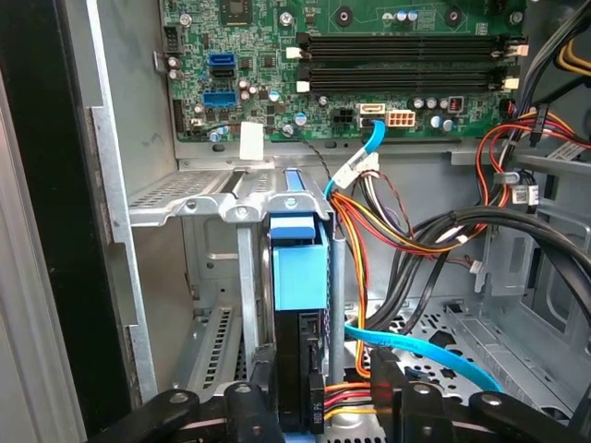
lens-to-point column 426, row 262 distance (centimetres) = 31.7
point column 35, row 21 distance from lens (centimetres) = 10.1
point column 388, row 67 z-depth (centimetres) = 25.4
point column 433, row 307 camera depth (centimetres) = 32.9
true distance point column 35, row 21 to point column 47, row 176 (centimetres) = 4.4
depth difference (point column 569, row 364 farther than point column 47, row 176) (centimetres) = 11.3
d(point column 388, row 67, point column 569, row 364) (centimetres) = 22.6
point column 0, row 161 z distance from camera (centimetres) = 10.7
